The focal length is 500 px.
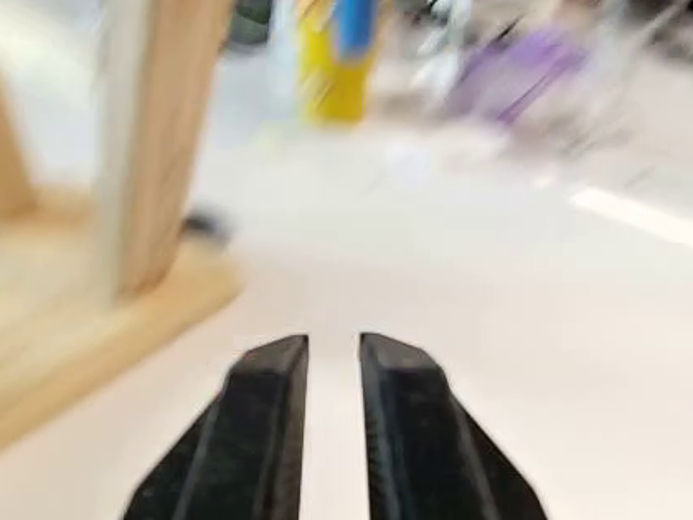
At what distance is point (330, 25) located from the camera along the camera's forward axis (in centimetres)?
35.4

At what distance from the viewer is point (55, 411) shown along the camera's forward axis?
0.17 metres

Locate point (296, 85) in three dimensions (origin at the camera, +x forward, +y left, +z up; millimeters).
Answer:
(386, 37, 125)

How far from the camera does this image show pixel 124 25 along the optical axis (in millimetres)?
136

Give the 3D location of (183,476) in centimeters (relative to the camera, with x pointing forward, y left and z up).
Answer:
(6.0, 2.1, -2.8)

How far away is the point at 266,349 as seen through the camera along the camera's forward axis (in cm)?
8.3

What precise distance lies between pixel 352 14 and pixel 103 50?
0.786 feet

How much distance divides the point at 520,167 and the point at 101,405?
30.7 centimetres

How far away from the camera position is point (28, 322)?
0.605 ft

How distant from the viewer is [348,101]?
37.3cm

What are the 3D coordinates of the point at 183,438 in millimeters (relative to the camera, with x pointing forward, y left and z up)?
(66, 23, -25)

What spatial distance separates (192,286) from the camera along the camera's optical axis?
0.21 m

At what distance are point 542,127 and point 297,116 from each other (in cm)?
19.2

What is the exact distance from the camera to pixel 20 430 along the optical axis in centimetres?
16.0

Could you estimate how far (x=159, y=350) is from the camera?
20.0 cm
